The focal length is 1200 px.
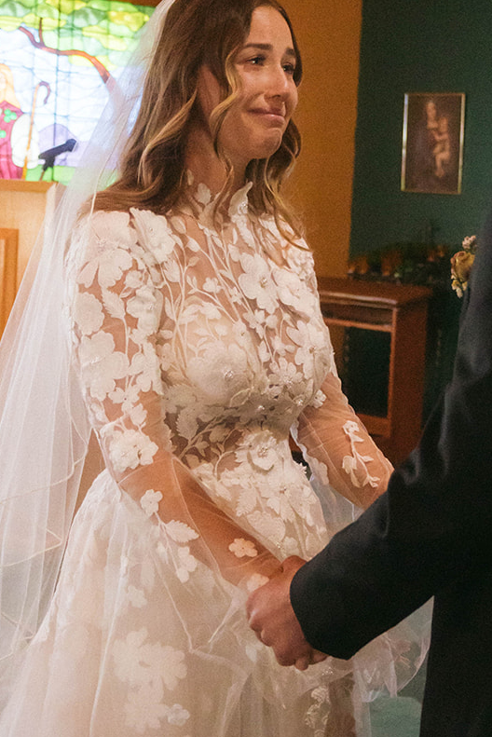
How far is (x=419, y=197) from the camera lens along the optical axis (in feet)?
26.0

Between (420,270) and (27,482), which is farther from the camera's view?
(420,270)

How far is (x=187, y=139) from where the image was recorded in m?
2.05

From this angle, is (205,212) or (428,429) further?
(205,212)

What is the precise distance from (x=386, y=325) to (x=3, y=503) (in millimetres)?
5004

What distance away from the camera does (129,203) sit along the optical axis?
1966mm

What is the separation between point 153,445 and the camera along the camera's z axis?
1.83m

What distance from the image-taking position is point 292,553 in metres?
1.95

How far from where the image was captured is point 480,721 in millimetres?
1362

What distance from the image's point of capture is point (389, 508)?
139 centimetres

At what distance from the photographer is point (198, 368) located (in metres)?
1.91

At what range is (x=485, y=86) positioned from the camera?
24.3ft

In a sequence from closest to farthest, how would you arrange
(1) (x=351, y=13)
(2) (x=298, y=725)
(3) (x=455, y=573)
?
(3) (x=455, y=573)
(2) (x=298, y=725)
(1) (x=351, y=13)

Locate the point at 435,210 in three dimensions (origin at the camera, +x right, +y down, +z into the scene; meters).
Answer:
(1.25, -1.05, 7.80)

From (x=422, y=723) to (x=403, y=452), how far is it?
18.8 ft

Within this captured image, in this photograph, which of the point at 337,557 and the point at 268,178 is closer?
the point at 337,557

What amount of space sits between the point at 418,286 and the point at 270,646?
18.7ft

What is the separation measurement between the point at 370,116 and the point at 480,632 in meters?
7.27

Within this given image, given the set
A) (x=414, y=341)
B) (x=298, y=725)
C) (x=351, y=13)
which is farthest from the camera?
(x=351, y=13)

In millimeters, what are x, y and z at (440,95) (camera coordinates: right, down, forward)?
(1277, -1796, 7733)

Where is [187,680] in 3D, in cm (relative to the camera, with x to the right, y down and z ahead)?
(-9, 47, 186)

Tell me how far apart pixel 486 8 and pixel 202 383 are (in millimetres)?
6173

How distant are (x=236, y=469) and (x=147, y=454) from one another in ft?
0.74
